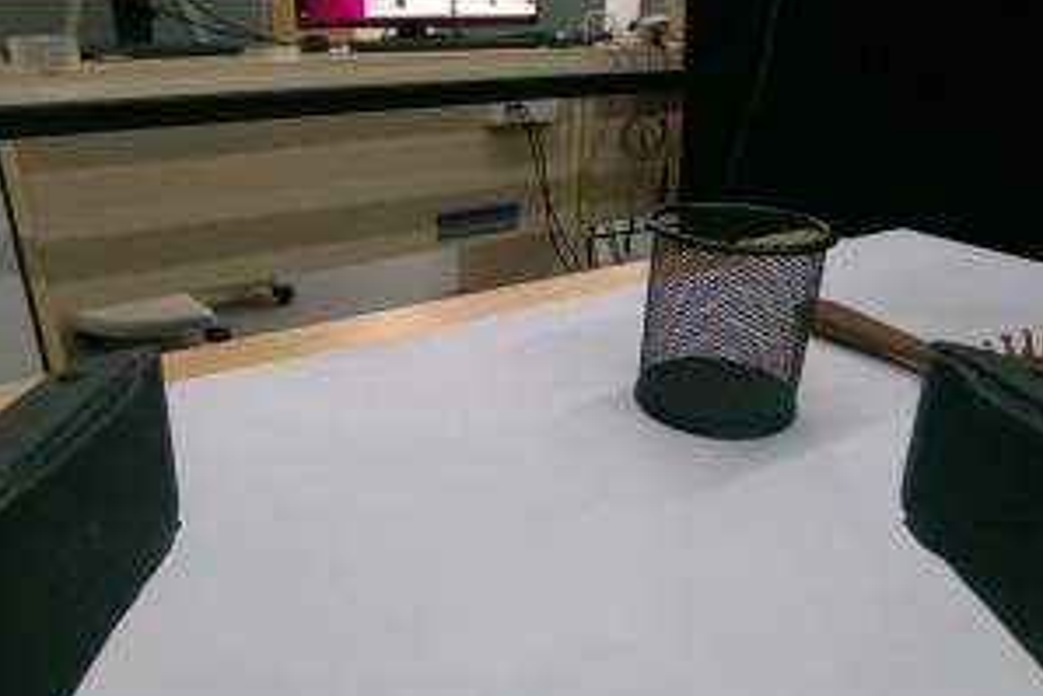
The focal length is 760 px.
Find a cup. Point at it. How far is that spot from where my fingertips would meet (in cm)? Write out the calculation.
Where the fingertips would meet: pixel (525, 369), depth ≈ 11.2 cm
Cup: pixel (733, 320), depth ≈ 34.7 cm
Ahead = object depth − fingertip depth = 34.7 − 11.2 = 23.5 cm
Right of the fingertips ≈ 11.8 cm
Down from the fingertips ≈ -0.8 cm
Total distance = √(ahead² + right² + down²) = √(23.5² + 11.8² + (-0.8)²) = 26.3 cm
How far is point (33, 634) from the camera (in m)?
0.062
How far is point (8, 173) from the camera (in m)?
1.252
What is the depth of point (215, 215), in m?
1.446
